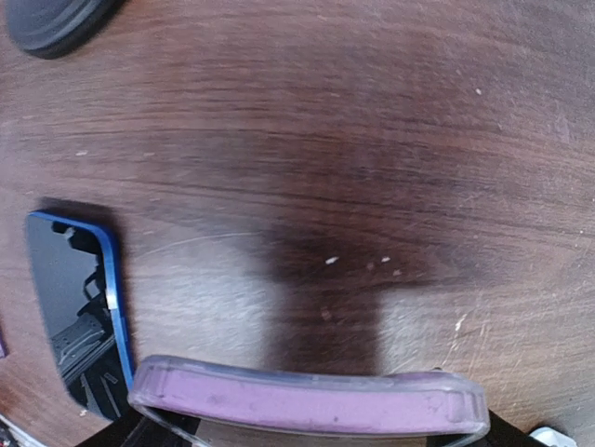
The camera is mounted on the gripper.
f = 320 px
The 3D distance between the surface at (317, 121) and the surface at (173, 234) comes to 7.7 cm.
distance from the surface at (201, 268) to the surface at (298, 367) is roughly 6.5 cm
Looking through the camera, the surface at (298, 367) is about 13.9 cm away.
